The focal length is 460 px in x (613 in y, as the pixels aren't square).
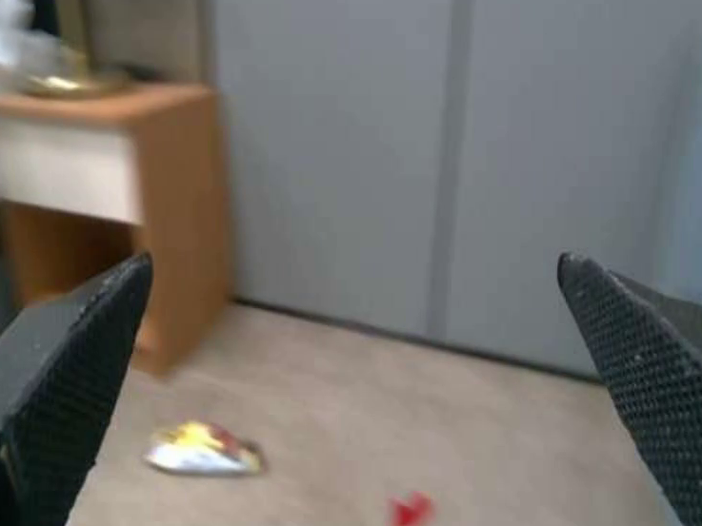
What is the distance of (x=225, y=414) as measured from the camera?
3.152 ft

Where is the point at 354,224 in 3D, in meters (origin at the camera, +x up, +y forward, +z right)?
(0.072, 1.165, 0.006)

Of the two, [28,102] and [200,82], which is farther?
[200,82]

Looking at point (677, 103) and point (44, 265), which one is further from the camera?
point (44, 265)

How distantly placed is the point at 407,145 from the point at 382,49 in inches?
6.56

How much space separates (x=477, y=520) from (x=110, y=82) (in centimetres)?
103.5

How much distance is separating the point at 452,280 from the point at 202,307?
617 millimetres

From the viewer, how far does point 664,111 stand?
90.8 cm

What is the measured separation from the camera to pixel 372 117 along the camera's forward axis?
106.5 centimetres

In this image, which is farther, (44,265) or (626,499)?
(44,265)

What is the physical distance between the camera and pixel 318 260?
4.022 ft

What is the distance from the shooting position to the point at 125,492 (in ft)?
2.60

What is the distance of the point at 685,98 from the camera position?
880 mm

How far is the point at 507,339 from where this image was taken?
1.15 metres

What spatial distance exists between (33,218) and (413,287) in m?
0.93

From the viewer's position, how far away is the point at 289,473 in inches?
33.61

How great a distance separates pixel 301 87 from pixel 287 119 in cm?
7.2

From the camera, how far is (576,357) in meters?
1.12

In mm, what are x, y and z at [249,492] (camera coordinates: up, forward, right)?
(-304, 811, -182)

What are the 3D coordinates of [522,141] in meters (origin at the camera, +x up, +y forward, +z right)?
(0.192, 0.994, 0.355)

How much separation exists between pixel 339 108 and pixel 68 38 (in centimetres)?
64.3
